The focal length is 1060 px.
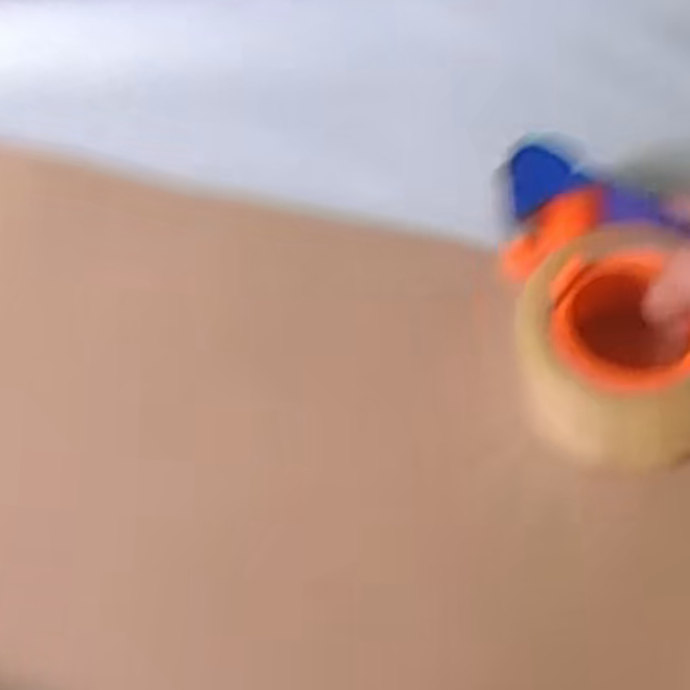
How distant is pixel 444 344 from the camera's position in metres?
0.539

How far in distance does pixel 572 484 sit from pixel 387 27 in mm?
321

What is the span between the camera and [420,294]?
0.550 m

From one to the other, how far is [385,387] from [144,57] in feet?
0.906

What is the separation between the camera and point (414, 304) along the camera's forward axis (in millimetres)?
549

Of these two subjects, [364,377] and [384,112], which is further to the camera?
[384,112]

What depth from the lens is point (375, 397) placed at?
53.9 centimetres

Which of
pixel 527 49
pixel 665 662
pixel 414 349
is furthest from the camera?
pixel 527 49

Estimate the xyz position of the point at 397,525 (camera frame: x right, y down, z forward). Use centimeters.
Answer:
(2.6, 8.8, 51.7)

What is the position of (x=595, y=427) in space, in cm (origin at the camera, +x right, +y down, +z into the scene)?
(11.5, 3.8, 48.2)

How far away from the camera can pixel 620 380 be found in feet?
1.525

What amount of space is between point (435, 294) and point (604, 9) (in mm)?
252

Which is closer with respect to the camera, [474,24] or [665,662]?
[665,662]

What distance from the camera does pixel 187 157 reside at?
682 millimetres

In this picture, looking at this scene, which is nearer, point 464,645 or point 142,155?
point 464,645

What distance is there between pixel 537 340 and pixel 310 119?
264 mm

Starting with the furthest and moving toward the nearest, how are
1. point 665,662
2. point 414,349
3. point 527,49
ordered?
point 527,49 → point 414,349 → point 665,662

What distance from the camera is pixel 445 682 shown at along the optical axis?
49.4 cm

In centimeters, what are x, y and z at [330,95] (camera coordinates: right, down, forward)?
(-0.9, -15.7, 66.7)

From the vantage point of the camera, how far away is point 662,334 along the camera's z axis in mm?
502

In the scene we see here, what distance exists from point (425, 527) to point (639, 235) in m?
0.174

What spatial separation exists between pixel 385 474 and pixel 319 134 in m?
0.255

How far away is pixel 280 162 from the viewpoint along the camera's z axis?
688 millimetres
